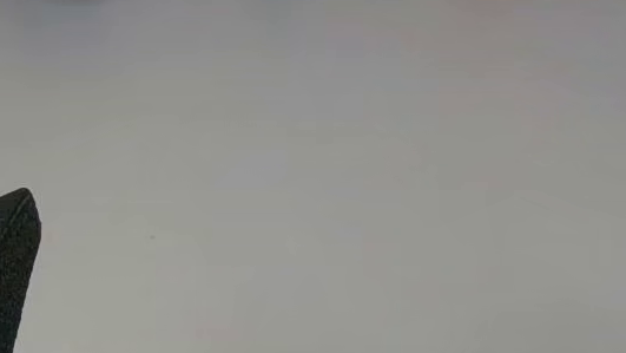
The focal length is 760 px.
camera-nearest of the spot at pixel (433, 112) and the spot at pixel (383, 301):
the spot at pixel (383, 301)
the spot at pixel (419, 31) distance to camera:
479 millimeters
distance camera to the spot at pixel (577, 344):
277 millimeters
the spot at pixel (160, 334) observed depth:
276 millimeters
